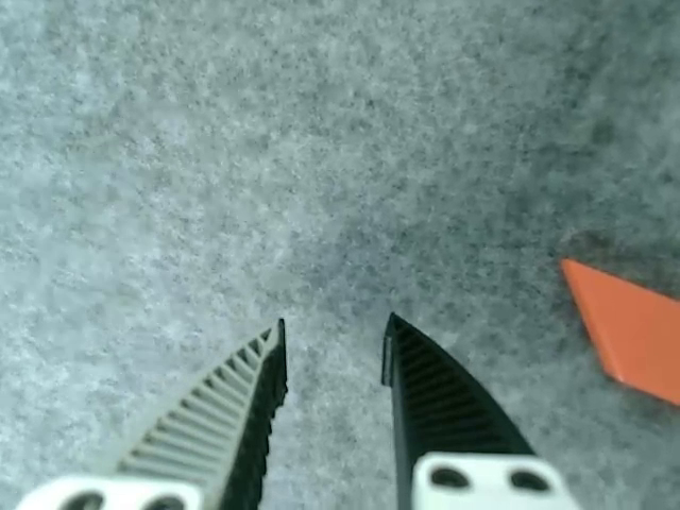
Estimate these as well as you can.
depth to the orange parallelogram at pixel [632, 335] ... 4.9 inches
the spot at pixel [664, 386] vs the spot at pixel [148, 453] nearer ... the spot at pixel [148, 453]
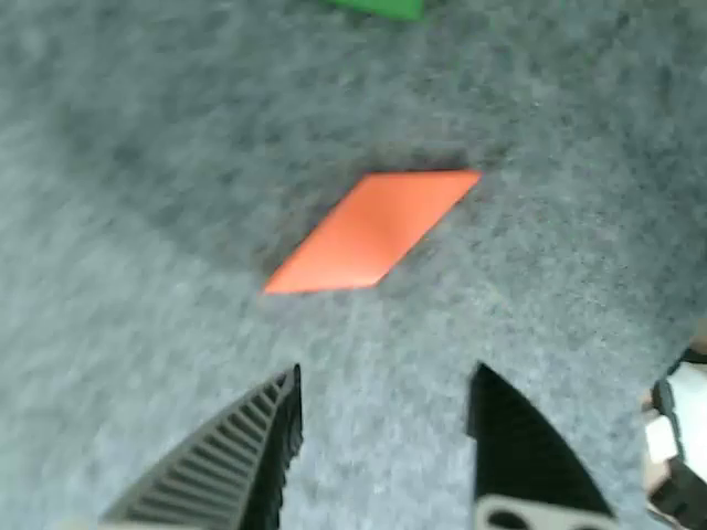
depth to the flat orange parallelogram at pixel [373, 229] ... 6.3 inches
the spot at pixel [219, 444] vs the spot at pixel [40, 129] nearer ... the spot at pixel [219, 444]
